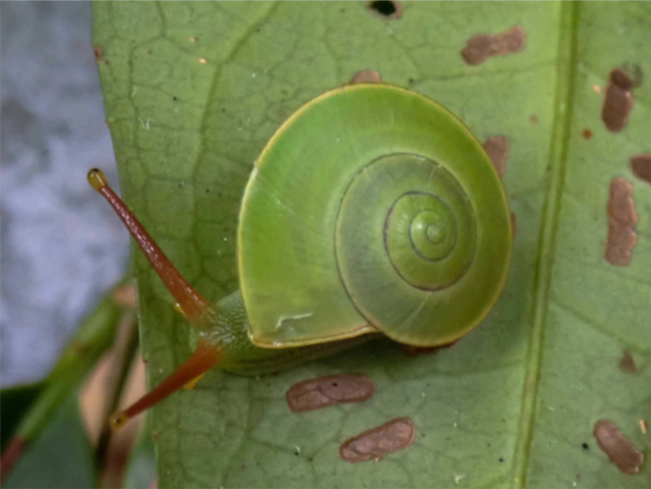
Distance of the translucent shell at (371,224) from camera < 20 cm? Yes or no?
yes
